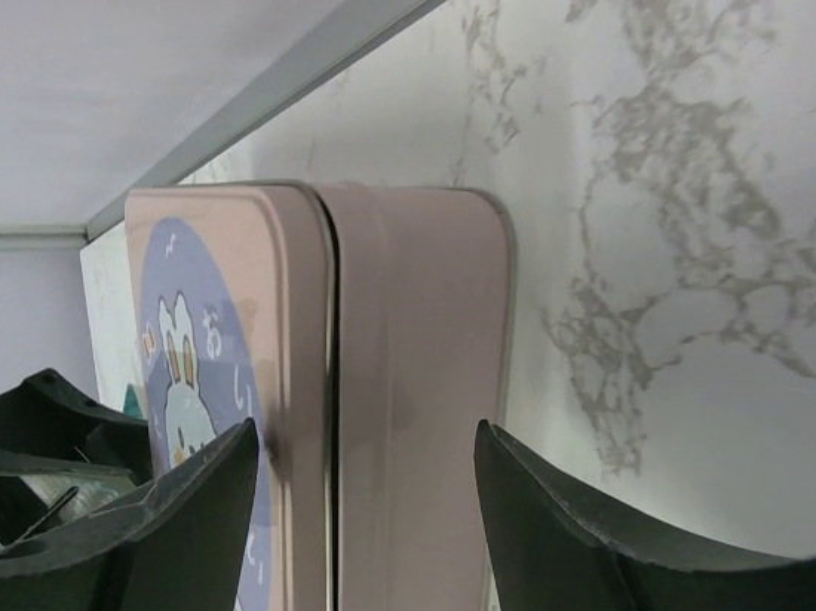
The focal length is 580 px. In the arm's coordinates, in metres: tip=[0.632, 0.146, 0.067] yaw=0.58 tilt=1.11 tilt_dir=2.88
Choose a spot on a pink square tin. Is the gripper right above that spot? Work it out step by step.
Pink square tin: pixel (336, 315)
Going straight down, the gripper lands at: (364, 438)
Offset right in the image ≈ 0.001 m
Offset up in the image ≈ 0.031 m
Image right, in the arm's axes = (cos(yaw), sin(yaw)) = (cos(0.58), sin(0.58)) = (0.836, 0.548)
Image up, in the arm's axes = (-sin(yaw), cos(yaw)) = (-0.548, 0.836)
Move = offset right * image right + offset up * image up = 0.001 * (0.836, 0.548) + 0.031 * (-0.548, 0.836) = (-0.016, 0.026) m
Target = tip + move = (0.632, 0.146) + (-0.016, 0.026) = (0.616, 0.172) m
Length of the move = sqrt((-0.016)^2 + 0.026^2) = 0.031 m
Lined up (within 0.02 m)? 0.031 >= 0.02, so no
